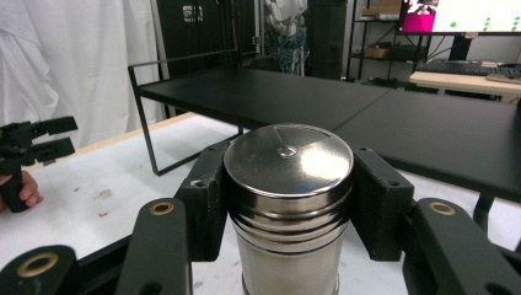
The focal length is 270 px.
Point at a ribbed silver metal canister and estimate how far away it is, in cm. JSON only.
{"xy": [288, 161], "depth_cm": 8.4}
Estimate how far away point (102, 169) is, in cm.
47.7
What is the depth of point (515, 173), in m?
0.17
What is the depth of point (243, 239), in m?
0.08
